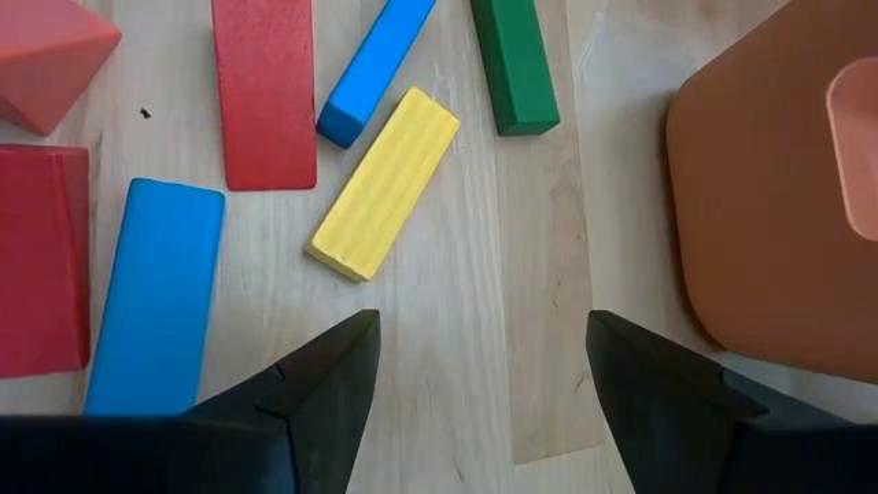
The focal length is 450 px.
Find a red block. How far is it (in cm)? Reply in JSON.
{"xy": [261, 26], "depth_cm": 13.7}
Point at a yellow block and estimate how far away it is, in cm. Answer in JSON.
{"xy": [354, 238], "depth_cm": 14.7}
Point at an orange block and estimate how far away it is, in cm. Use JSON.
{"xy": [59, 40], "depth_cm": 12.3}
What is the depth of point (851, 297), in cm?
15.2
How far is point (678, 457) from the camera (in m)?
0.071
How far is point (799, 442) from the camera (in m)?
0.049
